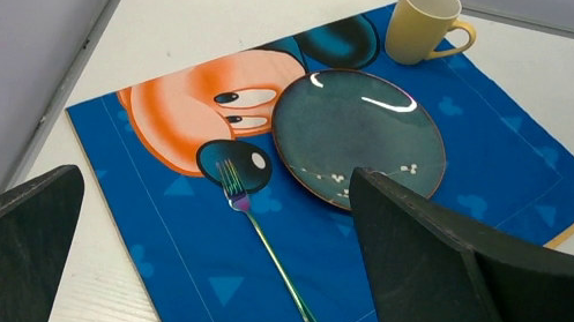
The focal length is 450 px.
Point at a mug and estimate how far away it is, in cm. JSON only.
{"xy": [426, 10], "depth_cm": 63.4}
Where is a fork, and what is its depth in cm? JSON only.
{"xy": [233, 189], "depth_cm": 50.5}
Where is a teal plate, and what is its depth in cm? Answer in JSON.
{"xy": [338, 121], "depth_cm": 57.4}
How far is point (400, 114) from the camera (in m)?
0.581
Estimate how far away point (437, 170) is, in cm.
52.8
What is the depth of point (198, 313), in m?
0.424
